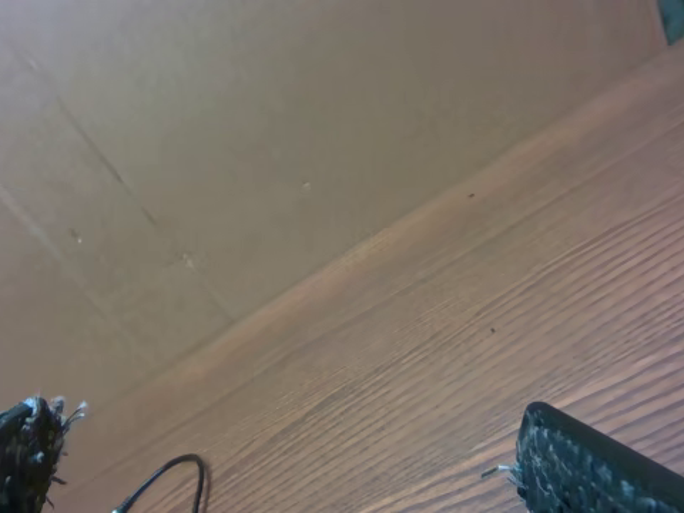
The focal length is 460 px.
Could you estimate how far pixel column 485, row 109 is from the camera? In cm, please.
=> 60.8 centimetres
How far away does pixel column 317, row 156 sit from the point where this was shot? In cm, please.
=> 59.5 centimetres
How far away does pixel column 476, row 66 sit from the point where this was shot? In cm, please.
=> 58.8 centimetres
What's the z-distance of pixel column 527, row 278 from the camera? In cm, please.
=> 40.1 centimetres
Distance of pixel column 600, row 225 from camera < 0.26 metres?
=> No
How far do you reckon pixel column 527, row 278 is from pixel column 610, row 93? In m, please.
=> 0.341 metres
